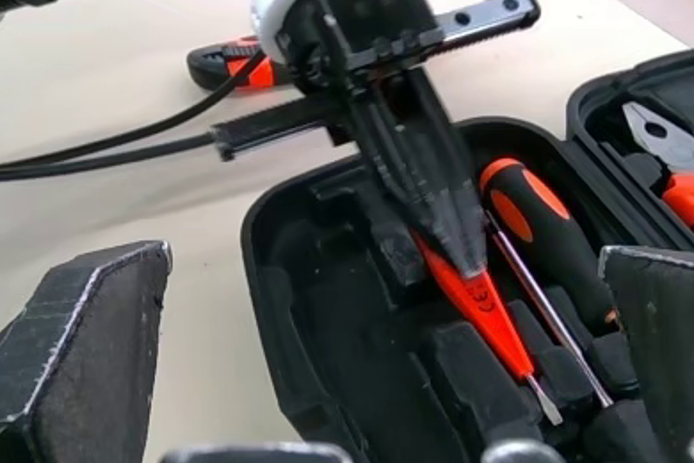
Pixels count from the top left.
What would you say the width of the screwdriver near (556, 248) is (millimetres)? A rough figure will do. Approx. 24 millimetres
how far away is the screwdriver near (556, 248) from the camera in this shot
I need it in millimetres. A rough figure will do. Approx. 263 millimetres
